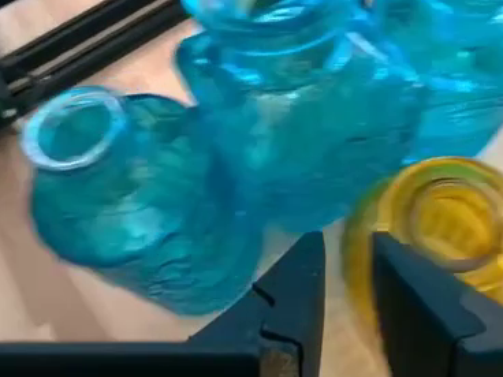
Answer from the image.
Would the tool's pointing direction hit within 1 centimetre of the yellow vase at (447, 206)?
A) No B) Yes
A)
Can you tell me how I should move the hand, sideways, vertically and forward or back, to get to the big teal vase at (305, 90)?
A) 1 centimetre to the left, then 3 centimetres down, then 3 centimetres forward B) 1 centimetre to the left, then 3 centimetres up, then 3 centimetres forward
B)
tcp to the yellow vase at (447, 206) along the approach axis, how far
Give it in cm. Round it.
3 centimetres
